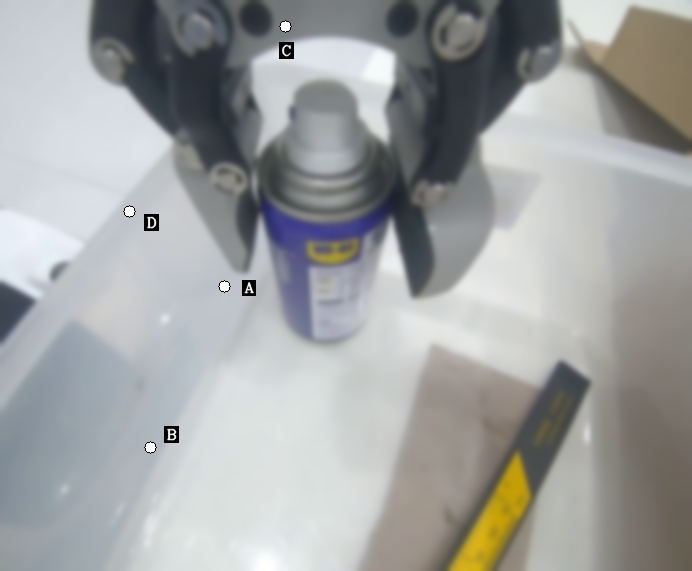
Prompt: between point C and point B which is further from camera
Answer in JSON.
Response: {"estimate": "point B"}

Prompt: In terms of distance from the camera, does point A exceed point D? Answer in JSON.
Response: {"estimate": true}

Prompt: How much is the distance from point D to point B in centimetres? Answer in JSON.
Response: {"estimate_cm": 10.8}

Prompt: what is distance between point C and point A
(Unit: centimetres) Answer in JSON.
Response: {"estimate_cm": 14.6}

